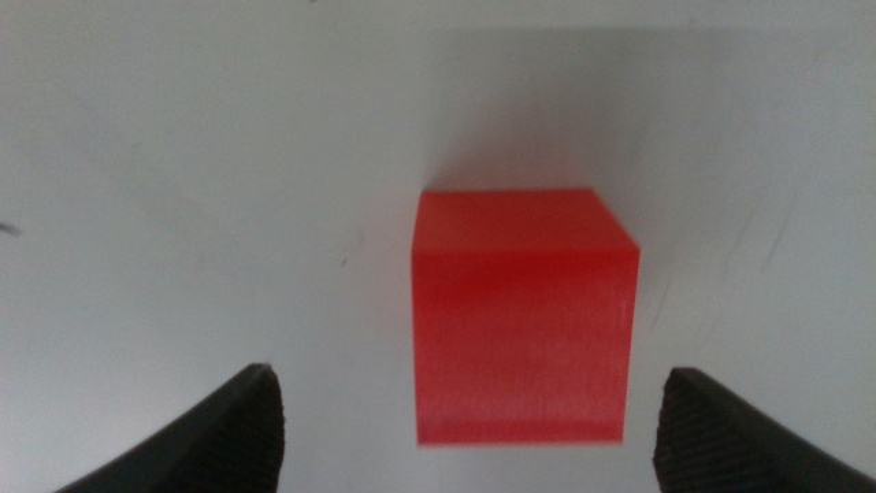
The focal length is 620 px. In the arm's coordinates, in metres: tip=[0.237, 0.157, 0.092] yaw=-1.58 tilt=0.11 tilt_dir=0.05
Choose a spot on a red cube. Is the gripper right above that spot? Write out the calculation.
Red cube: pixel (524, 315)
Going straight down, the gripper lands at: (464, 381)
Offset right in the image ≈ 0.013 m
Offset up in the image ≈ 0.015 m
Image right, in the arm's axes = (cos(yaw), sin(yaw)) = (cos(-1.58), sin(-1.58)) = (-0.009, -1.000)
Image up, in the arm's axes = (-sin(yaw), cos(yaw)) = (1.000, -0.009)
Move = offset right × image right + offset up × image up = 0.013 × (-0.009, -1.000) + 0.015 × (1.000, -0.009) = (0.015, -0.013) m
Goal = tip + move = (0.237, 0.157) + (0.015, -0.013) = (0.252, 0.144) m
Distance to move = √(0.015² + (-0.013)²) = 0.01985 m
Lined up (within 0.02 m)? 0.01985 < 0.02, so yes
